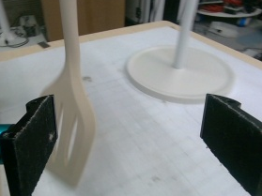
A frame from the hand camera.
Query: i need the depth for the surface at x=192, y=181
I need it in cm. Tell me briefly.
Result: About 23.9 centimetres.
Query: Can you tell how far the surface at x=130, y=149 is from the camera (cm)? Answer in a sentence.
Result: It's roughly 27.0 centimetres from the lens.
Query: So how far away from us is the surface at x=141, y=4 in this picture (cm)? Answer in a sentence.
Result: It's about 236.5 centimetres away.
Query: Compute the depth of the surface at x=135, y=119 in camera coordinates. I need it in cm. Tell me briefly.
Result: Estimated at 31.5 centimetres.
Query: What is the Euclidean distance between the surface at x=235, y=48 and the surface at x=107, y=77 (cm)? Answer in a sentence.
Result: My estimate is 213.8 centimetres.
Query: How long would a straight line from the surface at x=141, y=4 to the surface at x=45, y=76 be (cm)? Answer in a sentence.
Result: It comes to 223.4 centimetres.
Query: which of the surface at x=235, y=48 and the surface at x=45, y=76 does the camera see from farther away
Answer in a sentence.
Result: It's the surface at x=235, y=48.
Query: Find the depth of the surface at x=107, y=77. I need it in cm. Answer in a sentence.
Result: Its depth is about 40.9 centimetres.
